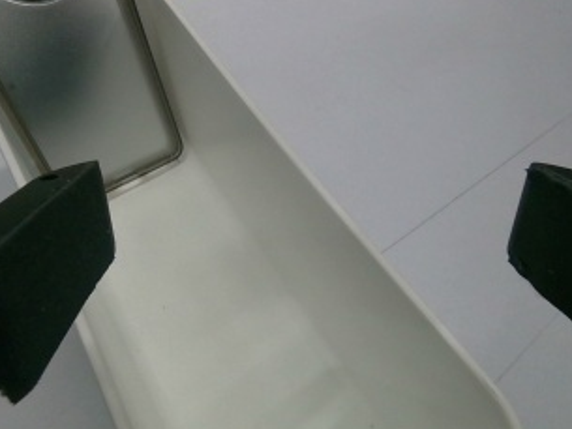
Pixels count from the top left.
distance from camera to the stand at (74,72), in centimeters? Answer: 21.4 cm.
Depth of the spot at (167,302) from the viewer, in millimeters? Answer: Around 217 mm.
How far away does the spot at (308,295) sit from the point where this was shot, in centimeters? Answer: The spot at (308,295) sits about 21.0 cm away.
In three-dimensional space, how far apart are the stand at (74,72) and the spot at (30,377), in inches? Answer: Roughly 7.7 in.
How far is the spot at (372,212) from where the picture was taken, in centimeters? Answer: Roughly 26.7 cm.
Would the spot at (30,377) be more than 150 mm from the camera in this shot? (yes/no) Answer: no
